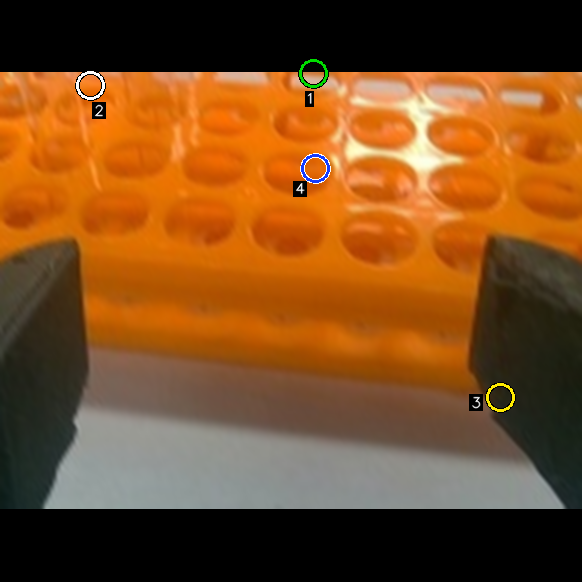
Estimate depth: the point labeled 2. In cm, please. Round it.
20 centimetres.

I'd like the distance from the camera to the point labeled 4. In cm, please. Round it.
18 centimetres.

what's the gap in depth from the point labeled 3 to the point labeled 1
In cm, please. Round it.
11 centimetres.

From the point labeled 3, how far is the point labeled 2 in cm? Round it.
16 centimetres.

